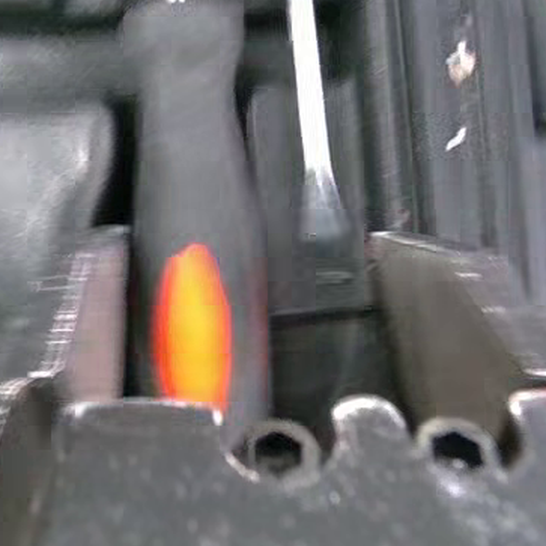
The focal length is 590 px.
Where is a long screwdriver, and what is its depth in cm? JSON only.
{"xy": [200, 282], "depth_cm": 8.2}
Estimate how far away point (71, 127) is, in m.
0.102
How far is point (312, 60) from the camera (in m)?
0.113
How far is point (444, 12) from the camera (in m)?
0.109
